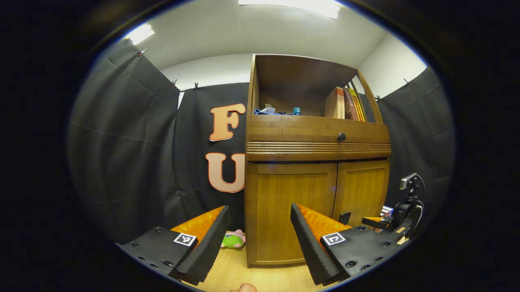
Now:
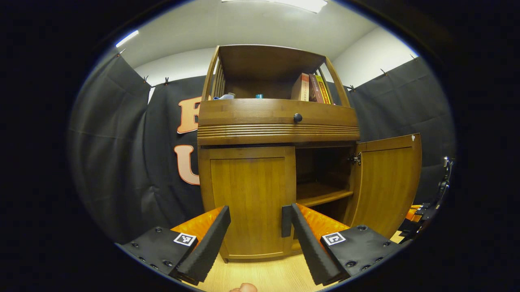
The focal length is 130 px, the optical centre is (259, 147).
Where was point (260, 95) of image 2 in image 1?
[297, 109]
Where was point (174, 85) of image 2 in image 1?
[204, 91]
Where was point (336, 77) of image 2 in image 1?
[369, 91]
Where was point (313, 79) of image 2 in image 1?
[348, 93]
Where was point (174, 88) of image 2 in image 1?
[205, 94]
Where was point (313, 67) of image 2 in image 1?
[346, 80]
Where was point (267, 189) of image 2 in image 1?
[308, 203]
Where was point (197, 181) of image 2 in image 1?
[229, 189]
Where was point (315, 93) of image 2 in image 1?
[349, 108]
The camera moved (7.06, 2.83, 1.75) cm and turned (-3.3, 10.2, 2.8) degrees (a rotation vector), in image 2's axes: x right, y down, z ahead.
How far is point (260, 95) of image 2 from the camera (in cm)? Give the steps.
In image 1: (297, 109)
Lens distortion: too large to triangulate
Estimated depth ~ 62.3 cm
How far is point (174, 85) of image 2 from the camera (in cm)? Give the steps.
In image 1: (204, 91)
Lens distortion: too large to triangulate
Estimated depth ~ 84.7 cm
